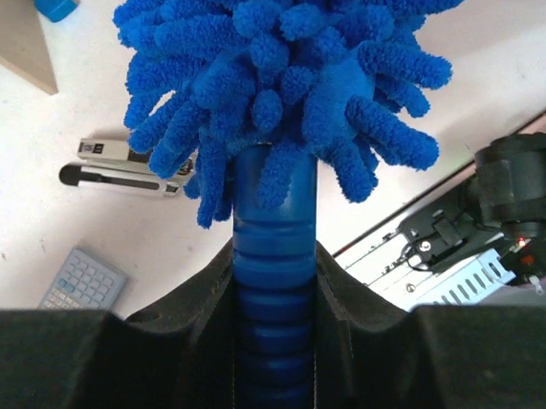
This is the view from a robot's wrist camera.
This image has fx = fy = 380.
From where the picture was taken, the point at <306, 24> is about 83 millimeters away.
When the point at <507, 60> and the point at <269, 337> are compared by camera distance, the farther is the point at <507, 60>.
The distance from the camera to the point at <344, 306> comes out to 82 millimeters.
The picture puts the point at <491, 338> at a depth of 33 millimeters.
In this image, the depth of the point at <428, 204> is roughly 432 millimeters.
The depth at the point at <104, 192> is 490 millimeters.
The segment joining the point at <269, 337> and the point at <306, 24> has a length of 80 millimeters.
